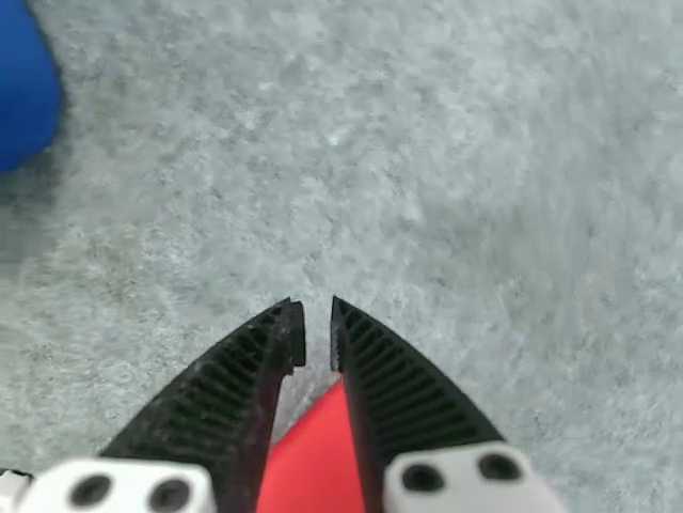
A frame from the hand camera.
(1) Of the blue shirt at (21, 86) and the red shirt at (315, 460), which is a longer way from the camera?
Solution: the red shirt
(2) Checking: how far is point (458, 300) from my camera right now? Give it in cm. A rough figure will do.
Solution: ~23 cm
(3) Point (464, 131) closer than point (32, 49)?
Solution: no
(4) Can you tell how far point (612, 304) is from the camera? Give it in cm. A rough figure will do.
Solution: ~24 cm
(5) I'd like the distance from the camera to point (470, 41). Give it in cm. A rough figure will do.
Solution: ~20 cm
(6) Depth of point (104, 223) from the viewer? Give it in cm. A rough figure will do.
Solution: ~20 cm
